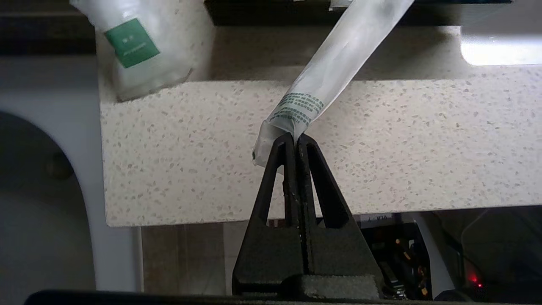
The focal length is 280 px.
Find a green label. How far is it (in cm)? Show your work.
Pixel: (135, 47)
Opposite edges: (114, 52), (147, 34)
Size in the image = √((147 - 114)² + (52 - 34)²) = 38 px
Physical size ≈ 2.7 cm
Depth = focal length × physical size / size in the image = 280 × 2.7 / 38 = 19.9 cm
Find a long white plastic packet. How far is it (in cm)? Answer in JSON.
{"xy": [338, 55], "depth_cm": 14.1}
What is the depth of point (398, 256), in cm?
90.9
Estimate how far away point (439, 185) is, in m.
0.248
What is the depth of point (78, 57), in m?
0.453
